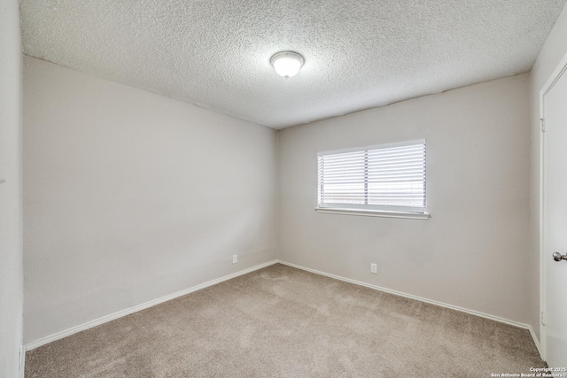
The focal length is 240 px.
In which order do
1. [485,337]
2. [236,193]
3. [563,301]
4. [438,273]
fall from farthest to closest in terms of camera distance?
[236,193]
[438,273]
[485,337]
[563,301]

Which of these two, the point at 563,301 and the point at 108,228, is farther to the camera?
the point at 108,228

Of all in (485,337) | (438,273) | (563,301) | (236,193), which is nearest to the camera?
(563,301)

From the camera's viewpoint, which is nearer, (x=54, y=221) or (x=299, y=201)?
(x=54, y=221)

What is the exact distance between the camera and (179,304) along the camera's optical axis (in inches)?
107

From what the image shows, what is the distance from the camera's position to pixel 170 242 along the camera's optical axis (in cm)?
288

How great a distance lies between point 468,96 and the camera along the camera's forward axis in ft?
8.25

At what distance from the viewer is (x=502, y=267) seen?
234cm

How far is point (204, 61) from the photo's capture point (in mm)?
2080

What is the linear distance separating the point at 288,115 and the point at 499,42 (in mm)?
2316

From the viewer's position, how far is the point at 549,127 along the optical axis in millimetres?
1717

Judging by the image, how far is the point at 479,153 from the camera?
8.04ft

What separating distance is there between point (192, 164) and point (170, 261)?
1.23 metres

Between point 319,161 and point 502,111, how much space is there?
215 centimetres

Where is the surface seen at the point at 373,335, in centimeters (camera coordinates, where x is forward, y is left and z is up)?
(214, -80, -131)

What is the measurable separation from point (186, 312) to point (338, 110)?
3.08m

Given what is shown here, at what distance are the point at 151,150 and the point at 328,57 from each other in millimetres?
2111

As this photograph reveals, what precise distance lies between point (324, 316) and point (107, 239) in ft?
7.63

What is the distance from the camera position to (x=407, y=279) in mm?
2904

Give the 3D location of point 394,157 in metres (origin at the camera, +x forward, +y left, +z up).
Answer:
(3.03, -1.40, 0.40)

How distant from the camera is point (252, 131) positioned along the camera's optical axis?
12.8 ft

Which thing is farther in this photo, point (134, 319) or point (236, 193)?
point (236, 193)

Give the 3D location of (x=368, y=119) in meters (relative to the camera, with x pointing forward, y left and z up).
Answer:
(3.24, -1.14, 0.93)
